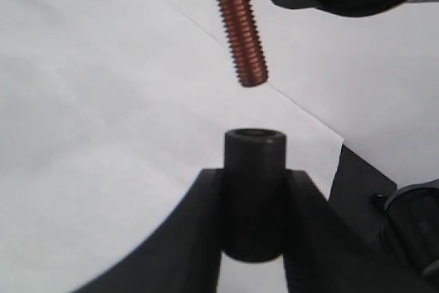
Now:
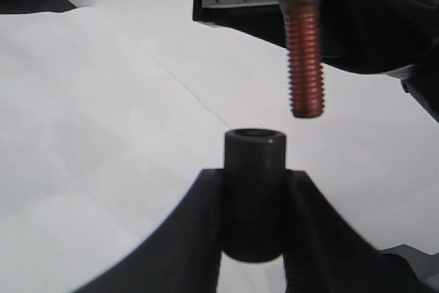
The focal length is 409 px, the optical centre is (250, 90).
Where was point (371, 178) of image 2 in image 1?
[405, 116]
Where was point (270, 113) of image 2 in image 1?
[298, 55]
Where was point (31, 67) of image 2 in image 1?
[55, 20]
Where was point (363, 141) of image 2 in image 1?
[396, 79]
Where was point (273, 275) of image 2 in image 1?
hidden
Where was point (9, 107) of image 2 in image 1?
[37, 60]
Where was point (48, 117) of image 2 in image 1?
[76, 69]
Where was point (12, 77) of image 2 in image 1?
[36, 31]
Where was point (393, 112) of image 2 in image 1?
[429, 46]
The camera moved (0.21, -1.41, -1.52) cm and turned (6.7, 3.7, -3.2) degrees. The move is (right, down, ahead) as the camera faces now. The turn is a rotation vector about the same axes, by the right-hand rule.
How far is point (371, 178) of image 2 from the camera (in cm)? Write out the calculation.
In image 1: (405, 116)
Lens distortion: small
With the camera's turn undone = (405, 116) rotated by (-6.7, -3.7, 3.2) degrees = (375, 171)
Disparity in y = 171 - 178 = -7 px, too small to triangulate
Estimated depth ≈ 72.9 cm
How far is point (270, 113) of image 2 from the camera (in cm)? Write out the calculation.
In image 1: (298, 55)
Lens distortion: small
With the camera's turn undone = (298, 55) rotated by (-6.7, -3.7, 3.2) degrees = (272, 105)
Disparity in y = 105 - 113 = -8 px, too small to triangulate
Estimated depth ≈ 75.3 cm
